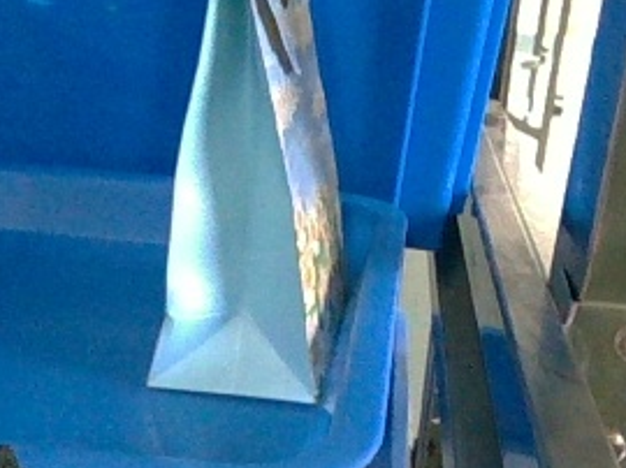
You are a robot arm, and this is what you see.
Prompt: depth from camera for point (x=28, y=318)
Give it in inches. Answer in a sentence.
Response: The range from the camera to point (x=28, y=318) is 14.4 in.

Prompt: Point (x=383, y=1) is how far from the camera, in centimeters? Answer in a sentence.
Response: Point (x=383, y=1) lies at roughly 42.9 cm from the camera.

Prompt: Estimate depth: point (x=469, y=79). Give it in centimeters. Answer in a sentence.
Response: In camera coordinates, point (x=469, y=79) has a depth of 44.6 cm.

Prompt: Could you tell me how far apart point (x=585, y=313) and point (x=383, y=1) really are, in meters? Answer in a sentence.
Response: Going straight from point (x=585, y=313) to point (x=383, y=1) covers 0.181 m.

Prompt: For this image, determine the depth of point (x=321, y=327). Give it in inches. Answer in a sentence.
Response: Looking through the camera, point (x=321, y=327) is about 12.9 in away.

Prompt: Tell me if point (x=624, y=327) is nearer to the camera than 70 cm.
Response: yes

